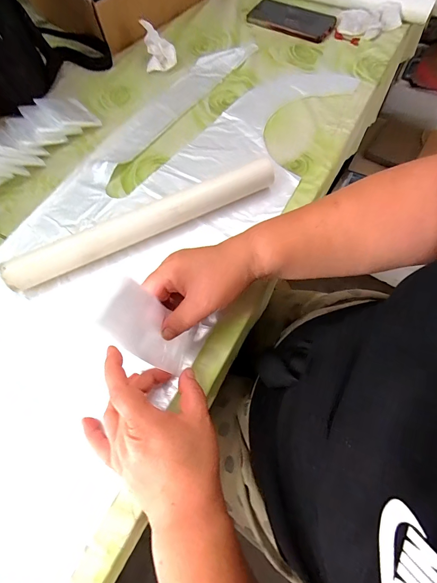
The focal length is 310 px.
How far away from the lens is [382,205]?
28.9 centimetres

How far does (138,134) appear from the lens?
482mm

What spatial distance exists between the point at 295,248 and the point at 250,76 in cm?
40.4

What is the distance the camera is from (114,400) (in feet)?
0.863

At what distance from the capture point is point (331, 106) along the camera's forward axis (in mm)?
508

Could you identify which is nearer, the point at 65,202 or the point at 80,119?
the point at 65,202

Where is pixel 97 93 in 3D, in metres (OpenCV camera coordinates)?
(-0.203, -0.334, 0.520)

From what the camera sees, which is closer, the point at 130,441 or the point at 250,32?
the point at 130,441

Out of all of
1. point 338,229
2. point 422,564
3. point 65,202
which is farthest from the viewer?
point 65,202

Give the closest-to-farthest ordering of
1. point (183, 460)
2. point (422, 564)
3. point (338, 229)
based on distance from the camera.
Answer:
point (422, 564)
point (183, 460)
point (338, 229)

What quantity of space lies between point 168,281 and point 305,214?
0.152 meters

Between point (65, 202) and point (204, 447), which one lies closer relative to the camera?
point (204, 447)

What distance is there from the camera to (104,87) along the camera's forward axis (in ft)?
1.723

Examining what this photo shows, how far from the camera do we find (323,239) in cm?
29.0

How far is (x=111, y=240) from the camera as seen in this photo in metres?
0.380

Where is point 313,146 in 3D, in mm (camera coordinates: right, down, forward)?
(144, -220, 466)

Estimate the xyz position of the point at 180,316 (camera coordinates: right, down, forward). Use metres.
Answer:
(-0.037, 0.025, 0.297)

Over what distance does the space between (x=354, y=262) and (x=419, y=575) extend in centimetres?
24.1

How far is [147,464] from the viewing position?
0.249 meters

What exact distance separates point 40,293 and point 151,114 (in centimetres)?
33.0

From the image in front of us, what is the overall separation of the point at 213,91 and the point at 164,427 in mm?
523

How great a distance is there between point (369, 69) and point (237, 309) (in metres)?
0.512

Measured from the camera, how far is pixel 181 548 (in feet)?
0.738
